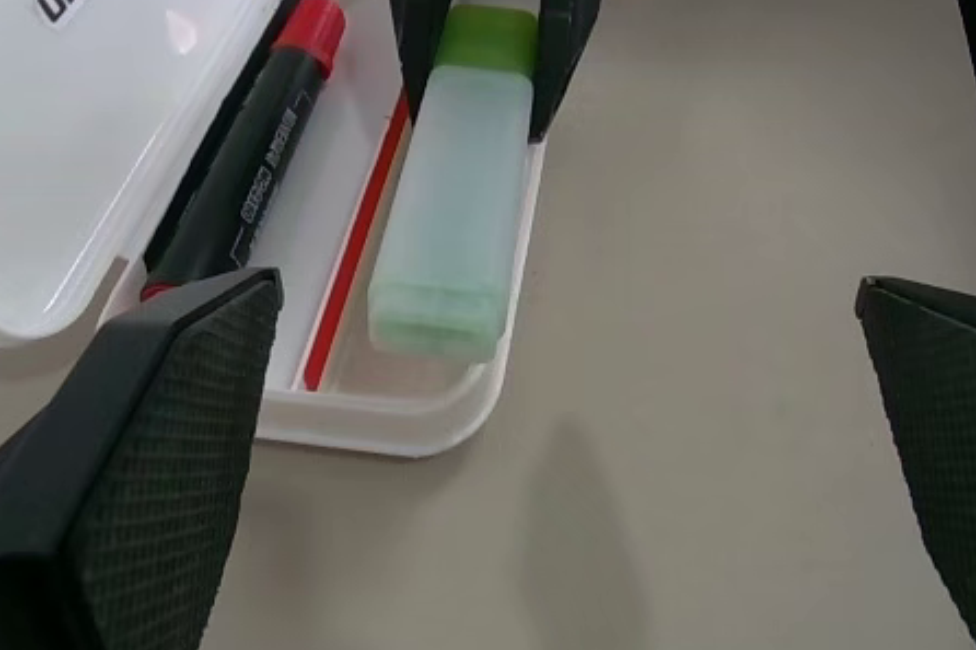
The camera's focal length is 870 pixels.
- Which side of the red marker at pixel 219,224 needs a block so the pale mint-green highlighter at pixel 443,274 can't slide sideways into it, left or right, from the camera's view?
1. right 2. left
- 1
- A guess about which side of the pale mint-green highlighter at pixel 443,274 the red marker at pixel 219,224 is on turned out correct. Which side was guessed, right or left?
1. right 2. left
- 2
